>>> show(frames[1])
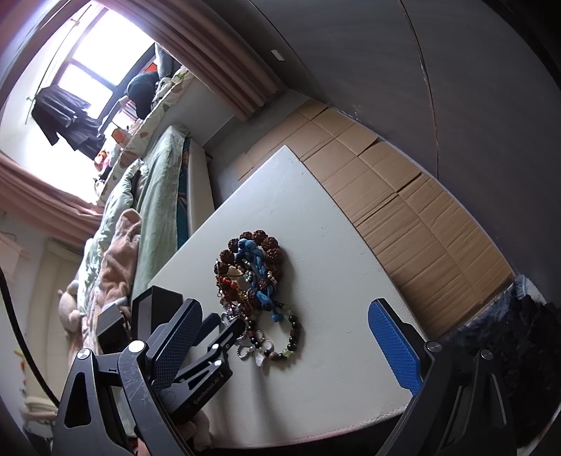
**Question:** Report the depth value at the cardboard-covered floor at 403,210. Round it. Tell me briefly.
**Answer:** Somewhere near 0.61m.

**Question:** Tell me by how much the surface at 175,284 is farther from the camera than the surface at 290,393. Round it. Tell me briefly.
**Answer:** By about 0.19m.

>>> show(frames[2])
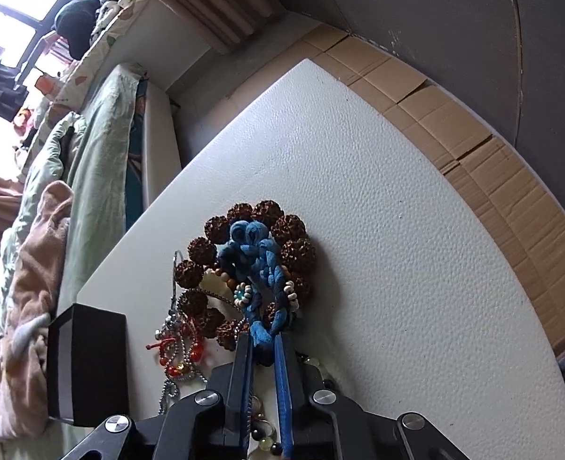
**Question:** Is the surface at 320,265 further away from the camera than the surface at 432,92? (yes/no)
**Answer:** No

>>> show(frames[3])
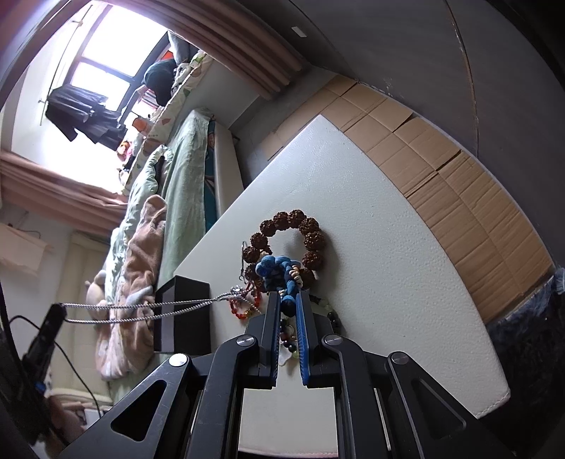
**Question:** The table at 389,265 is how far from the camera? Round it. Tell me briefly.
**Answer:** The depth is 0.15m.

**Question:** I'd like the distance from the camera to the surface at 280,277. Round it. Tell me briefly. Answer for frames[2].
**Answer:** I'd estimate 0.14m.

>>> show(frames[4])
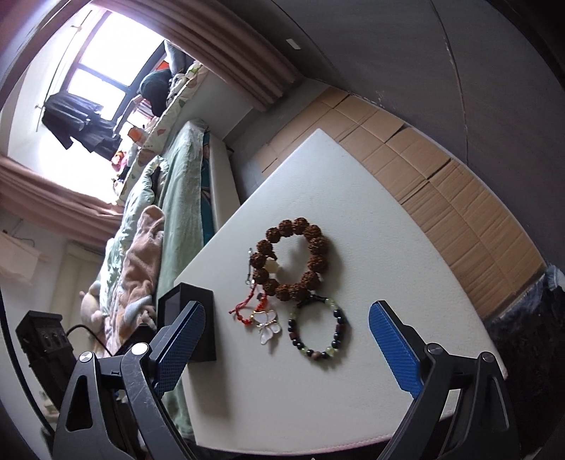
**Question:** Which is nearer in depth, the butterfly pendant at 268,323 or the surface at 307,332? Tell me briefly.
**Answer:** The surface at 307,332 is closer.

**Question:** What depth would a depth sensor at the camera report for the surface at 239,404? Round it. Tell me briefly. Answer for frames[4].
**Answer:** Somewhere near 0.22m.

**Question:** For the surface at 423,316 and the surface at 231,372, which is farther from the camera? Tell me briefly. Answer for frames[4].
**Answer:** The farther one is the surface at 231,372.

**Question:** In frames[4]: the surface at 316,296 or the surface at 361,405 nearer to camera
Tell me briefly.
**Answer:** The surface at 361,405 is the nearer one.

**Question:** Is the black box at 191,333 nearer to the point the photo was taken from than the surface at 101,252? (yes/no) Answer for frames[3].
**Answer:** Yes

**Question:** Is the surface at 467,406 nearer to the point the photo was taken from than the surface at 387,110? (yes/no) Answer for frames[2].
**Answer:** Yes

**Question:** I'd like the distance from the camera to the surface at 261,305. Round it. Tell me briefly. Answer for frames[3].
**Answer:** I'd estimate 0.24m.

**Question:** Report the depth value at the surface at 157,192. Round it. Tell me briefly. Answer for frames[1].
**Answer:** Maybe 0.73m.

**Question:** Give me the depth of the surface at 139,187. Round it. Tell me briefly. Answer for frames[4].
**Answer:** Close to 0.84m.

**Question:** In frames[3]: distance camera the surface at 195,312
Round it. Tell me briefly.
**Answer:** Roughly 0.29m.

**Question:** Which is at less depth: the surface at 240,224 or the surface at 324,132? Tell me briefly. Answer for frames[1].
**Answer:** Closer: the surface at 240,224

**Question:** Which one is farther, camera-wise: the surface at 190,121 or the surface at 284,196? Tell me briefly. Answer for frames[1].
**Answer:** I'd go with the surface at 190,121.

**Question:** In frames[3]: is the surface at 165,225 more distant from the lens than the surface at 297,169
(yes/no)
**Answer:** Yes

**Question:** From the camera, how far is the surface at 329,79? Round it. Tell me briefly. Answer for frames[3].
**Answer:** 1.04m from the camera.

